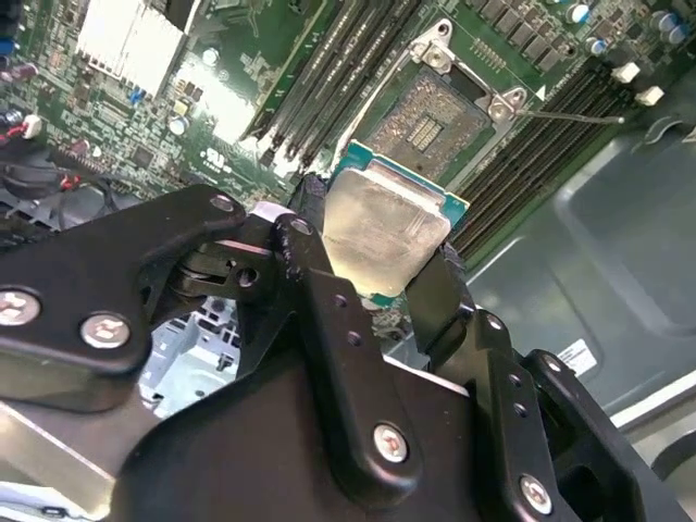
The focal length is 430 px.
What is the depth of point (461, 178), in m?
0.265
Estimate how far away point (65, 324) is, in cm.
5.8
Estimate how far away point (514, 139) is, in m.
0.250
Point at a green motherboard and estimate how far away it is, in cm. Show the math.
Position in the image: (443, 84)
Opposite edges: (44, 132), (616, 132)
Size in pixels = 616 - 44 = 572 px
Actual size: about 33.9 cm
Depth = focal length * actual size / size in pixels = 430 * 33.9 / 572 = 25.5 cm
